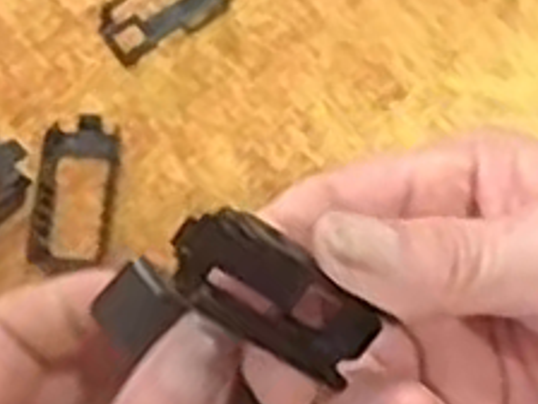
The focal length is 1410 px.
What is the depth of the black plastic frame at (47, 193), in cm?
41.8
